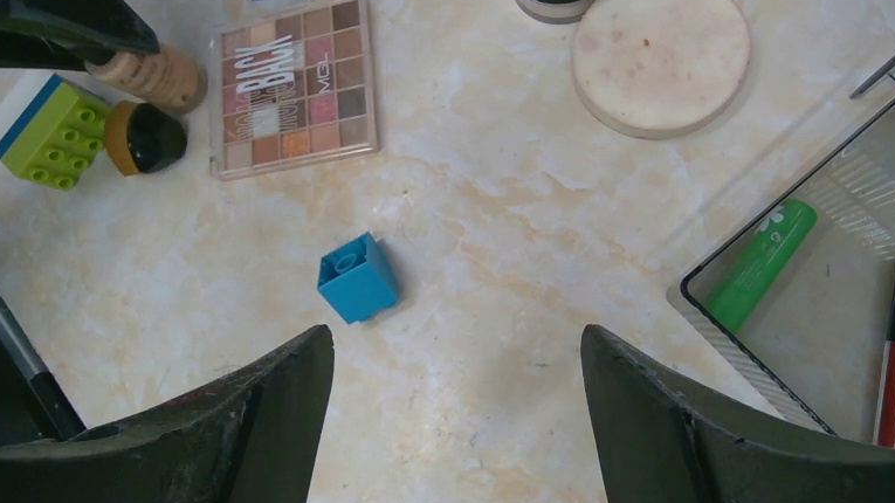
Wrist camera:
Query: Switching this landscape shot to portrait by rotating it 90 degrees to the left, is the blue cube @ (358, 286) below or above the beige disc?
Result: below
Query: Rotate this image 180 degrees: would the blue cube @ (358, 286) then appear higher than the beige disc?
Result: yes
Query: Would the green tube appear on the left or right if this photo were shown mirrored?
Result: left
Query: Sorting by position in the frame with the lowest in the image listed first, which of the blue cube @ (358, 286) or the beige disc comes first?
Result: the blue cube
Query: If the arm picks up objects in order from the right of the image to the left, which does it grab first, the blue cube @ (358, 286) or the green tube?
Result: the green tube
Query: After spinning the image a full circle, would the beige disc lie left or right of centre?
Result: right
